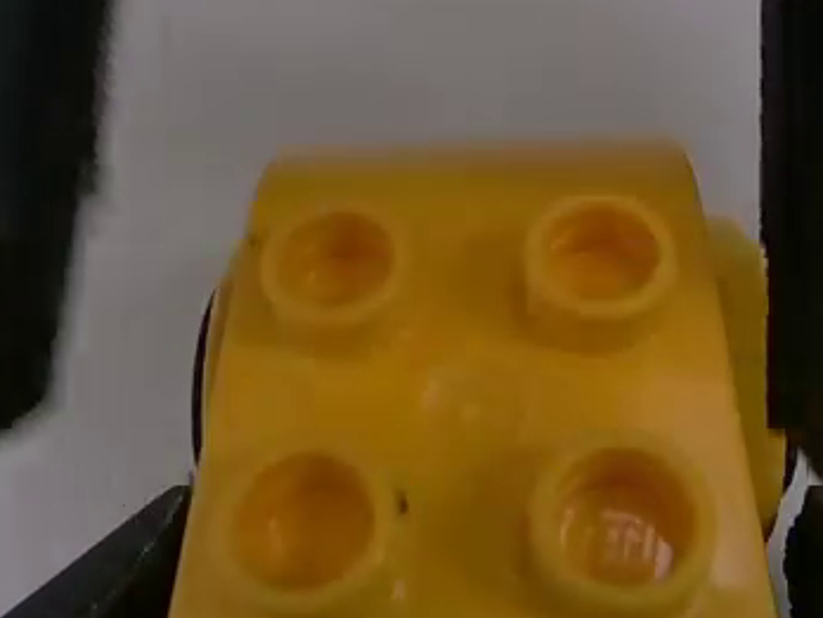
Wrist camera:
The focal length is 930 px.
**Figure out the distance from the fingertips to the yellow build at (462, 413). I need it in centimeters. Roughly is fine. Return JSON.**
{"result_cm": 4}

